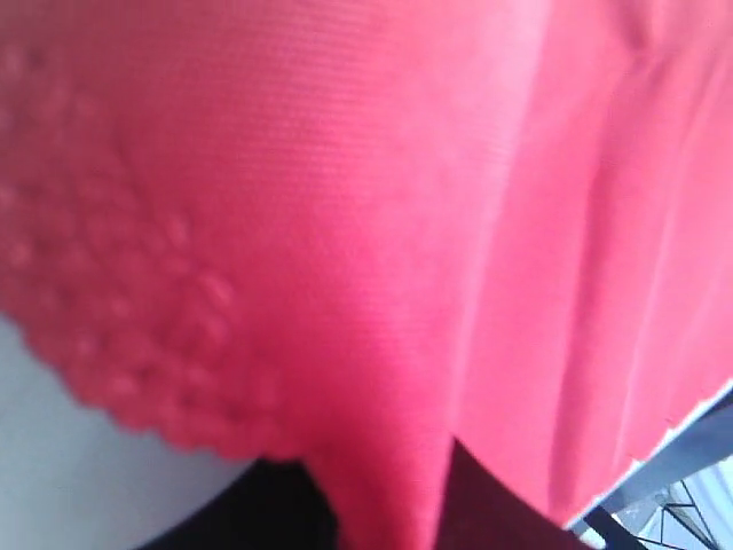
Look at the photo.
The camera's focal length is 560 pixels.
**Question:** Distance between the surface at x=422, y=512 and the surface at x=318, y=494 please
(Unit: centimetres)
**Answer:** approx 1.3 cm

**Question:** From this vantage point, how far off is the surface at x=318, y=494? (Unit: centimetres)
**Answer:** Depth: 6.9 cm.

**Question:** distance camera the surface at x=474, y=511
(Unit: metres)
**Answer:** Roughly 0.066 m from the viewpoint.

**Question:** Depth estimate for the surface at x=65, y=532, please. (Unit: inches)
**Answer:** Maybe 4.8 in.

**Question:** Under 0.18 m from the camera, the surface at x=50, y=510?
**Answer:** yes

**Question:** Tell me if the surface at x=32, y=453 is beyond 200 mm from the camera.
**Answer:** no

